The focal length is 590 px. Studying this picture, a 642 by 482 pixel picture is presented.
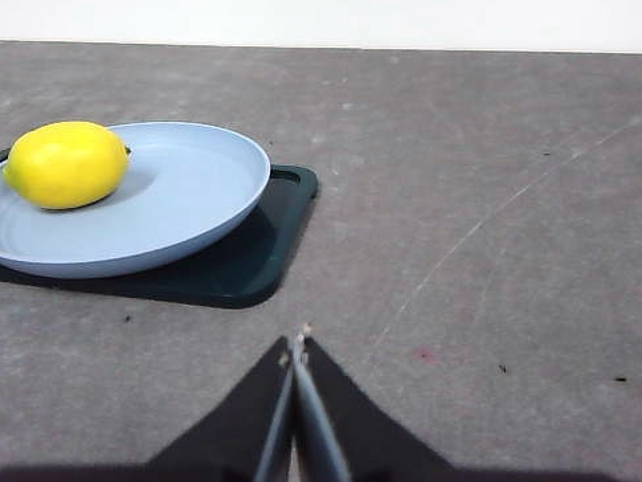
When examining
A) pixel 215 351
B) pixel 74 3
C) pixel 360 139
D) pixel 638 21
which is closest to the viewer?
pixel 215 351

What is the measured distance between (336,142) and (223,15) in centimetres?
33.8

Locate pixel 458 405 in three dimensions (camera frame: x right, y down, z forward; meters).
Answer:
(0.062, 0.075, 0.274)

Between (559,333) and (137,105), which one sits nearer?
(559,333)

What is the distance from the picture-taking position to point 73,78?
2.172 feet

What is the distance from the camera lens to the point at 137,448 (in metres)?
0.255

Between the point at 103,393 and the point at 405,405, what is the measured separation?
5.57 inches

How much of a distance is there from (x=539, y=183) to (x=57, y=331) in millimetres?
341

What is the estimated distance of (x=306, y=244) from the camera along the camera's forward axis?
0.384 meters

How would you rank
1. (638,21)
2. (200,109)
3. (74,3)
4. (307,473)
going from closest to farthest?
(307,473) < (200,109) < (638,21) < (74,3)

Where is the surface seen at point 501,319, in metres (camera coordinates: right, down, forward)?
(0.095, 0.042, 0.323)

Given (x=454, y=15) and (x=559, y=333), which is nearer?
(x=559, y=333)

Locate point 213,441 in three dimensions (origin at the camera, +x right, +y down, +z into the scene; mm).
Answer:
(-15, 29, 85)

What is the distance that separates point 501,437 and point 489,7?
58.1cm

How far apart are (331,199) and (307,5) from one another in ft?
1.291

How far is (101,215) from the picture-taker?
1.300ft

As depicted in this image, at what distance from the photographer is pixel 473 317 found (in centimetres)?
32.4

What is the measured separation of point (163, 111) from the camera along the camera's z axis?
578mm

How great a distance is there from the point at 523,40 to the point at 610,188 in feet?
1.132

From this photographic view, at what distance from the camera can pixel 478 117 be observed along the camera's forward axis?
555 millimetres

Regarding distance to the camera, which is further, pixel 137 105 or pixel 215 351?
pixel 137 105

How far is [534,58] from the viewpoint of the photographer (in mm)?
695

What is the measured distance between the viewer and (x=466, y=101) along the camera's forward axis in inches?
23.15
